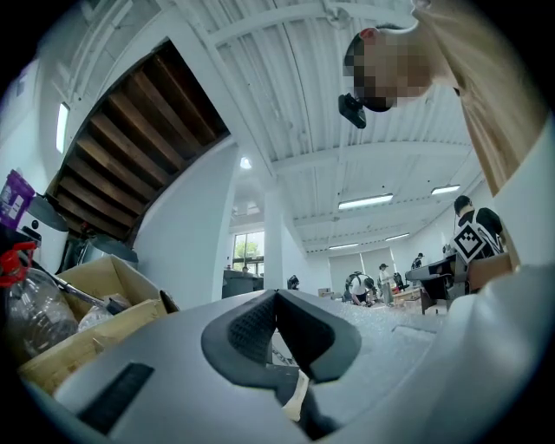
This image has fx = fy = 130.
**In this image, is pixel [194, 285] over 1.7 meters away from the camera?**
No

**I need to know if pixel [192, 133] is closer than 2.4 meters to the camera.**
Yes

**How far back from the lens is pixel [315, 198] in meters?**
2.81 meters

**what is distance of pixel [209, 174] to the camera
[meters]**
1.32 meters

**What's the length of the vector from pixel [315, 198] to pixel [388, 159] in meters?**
1.65 meters

